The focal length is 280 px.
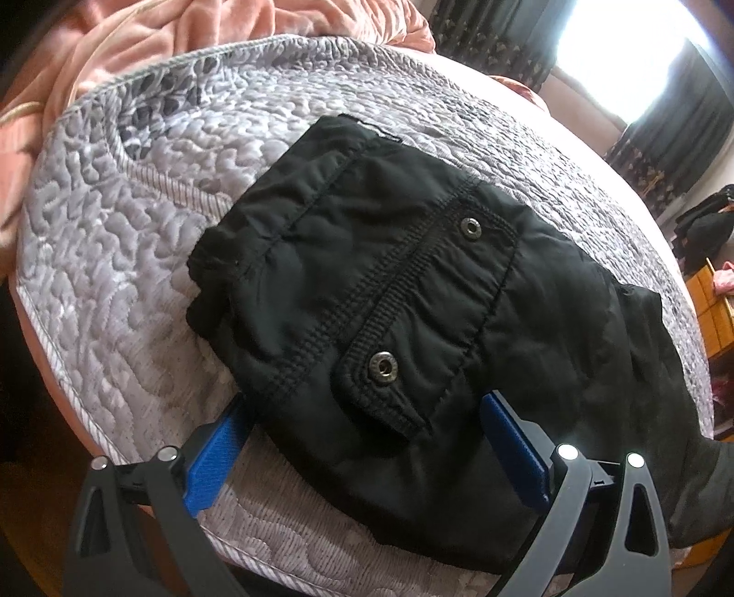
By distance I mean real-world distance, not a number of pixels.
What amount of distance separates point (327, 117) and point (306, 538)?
227 mm

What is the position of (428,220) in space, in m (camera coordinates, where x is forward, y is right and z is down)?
(0.127, 0.030, -0.043)

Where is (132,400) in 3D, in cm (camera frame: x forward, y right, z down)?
(9.7, -11.4, 4.4)

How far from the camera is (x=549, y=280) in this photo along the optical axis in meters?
0.128

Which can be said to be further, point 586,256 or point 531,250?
point 586,256

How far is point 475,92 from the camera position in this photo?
51.9 cm

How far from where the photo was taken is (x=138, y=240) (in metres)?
0.135

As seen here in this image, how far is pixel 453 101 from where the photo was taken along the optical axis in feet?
1.154

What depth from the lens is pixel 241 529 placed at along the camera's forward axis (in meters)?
0.087

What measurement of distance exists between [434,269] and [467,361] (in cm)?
4.2

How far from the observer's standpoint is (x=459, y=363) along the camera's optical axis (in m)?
0.108

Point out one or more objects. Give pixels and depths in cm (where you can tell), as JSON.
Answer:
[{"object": "grey quilted bedspread", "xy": [137, 257], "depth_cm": 13.0}, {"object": "crumpled pink blanket", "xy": [137, 41]}]

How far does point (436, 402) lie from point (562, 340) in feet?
0.263

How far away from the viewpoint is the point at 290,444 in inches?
3.54

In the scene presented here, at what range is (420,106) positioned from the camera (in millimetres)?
291

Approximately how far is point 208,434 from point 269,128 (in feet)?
0.760

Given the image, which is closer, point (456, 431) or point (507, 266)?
point (456, 431)

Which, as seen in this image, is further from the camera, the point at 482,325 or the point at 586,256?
the point at 586,256
